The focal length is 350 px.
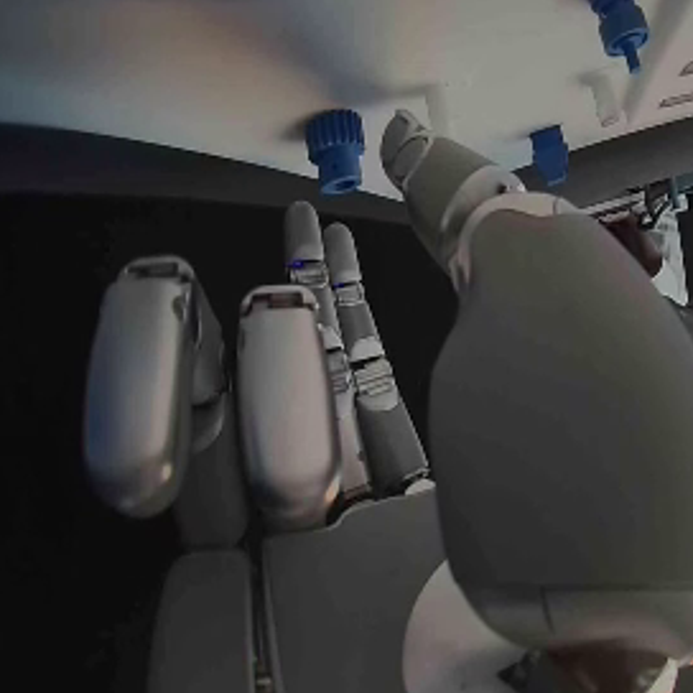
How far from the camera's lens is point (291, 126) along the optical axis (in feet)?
0.379

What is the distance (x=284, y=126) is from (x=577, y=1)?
0.102 m

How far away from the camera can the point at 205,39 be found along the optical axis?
6.6 cm

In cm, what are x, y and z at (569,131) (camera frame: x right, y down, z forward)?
(12.6, -10.0, 15.3)

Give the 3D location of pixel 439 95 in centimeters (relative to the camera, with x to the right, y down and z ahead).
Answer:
(2.9, -7.0, 10.2)

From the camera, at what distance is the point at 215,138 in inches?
4.34

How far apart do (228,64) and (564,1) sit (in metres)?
0.093

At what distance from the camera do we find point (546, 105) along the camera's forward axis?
123 millimetres

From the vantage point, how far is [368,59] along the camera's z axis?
0.085m

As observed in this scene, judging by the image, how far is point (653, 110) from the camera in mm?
108

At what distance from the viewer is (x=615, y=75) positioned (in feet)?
0.307

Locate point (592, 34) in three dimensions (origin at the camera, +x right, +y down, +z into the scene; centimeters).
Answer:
(7.6, -8.2, 7.2)

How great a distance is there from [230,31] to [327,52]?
0.089 ft

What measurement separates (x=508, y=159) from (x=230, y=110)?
0.571ft

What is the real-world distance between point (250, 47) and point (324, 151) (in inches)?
1.79

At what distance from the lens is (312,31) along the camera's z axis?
0.071 m

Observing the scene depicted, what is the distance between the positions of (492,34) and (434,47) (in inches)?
0.72

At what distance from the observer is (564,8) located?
6.3cm
